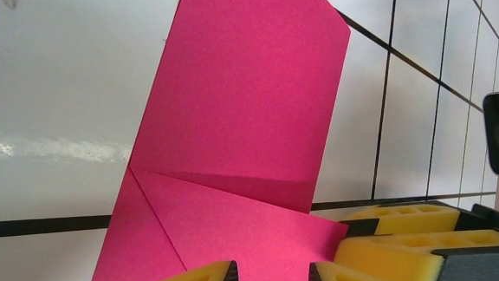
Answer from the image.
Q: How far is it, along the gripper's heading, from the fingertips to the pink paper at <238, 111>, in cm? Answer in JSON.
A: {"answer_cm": 5.9}
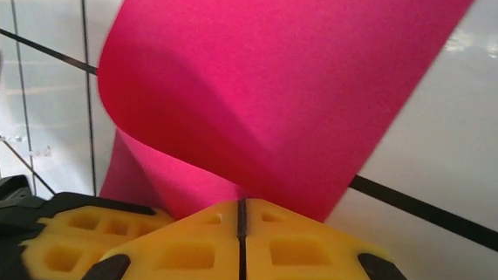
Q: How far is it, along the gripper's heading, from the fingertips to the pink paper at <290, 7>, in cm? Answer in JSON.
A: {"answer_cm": 1.8}
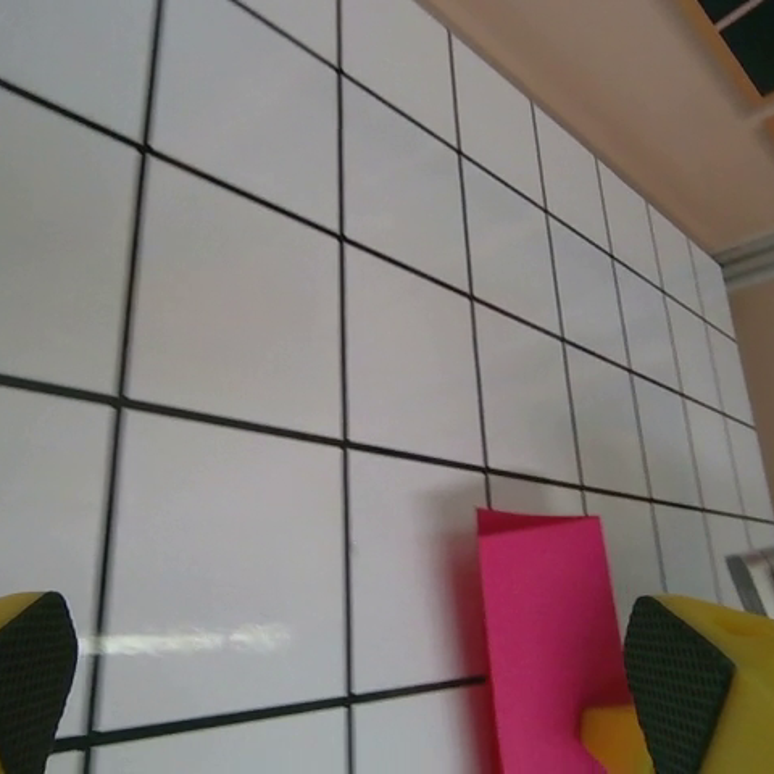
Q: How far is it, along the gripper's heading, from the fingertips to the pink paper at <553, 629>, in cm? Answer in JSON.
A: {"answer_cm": 14.3}
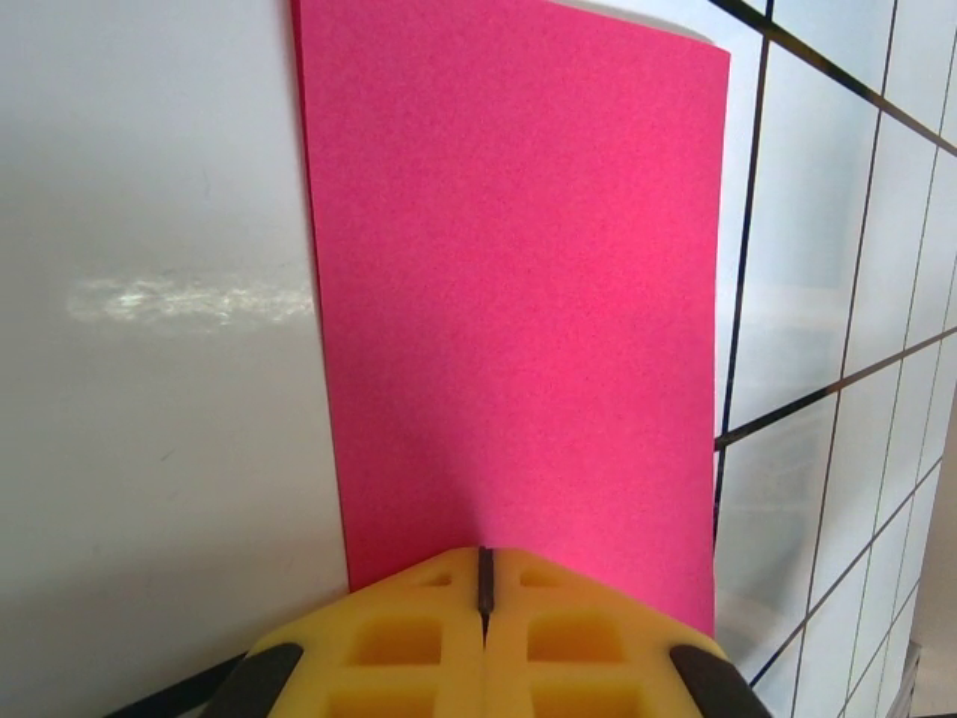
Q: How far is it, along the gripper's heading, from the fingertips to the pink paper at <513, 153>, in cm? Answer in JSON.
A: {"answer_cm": 2.3}
